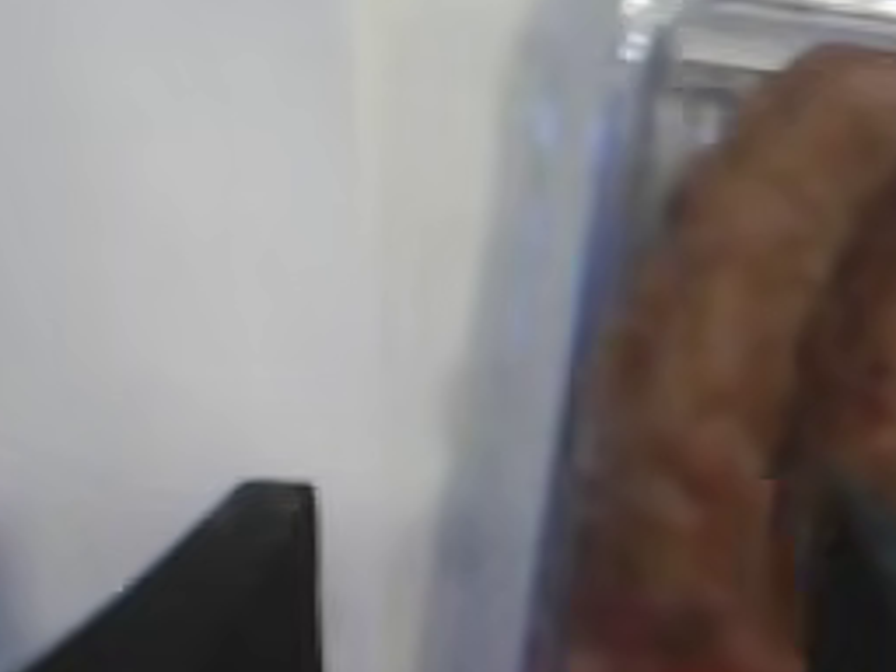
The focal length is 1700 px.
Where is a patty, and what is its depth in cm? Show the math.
Position in the image: (705, 337)
Edge pixels: (650, 651), (857, 49)
Size in the image = √((857 − 650)² + (651 − 49)²) = 637 px
Physical size ≈ 7.9 cm
Distance from the camera = focal length × physical size / size in the image = 1700 × 7.9 / 637 = 21.1 cm
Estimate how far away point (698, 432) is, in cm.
20.3
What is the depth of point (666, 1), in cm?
22.1
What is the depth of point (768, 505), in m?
0.207
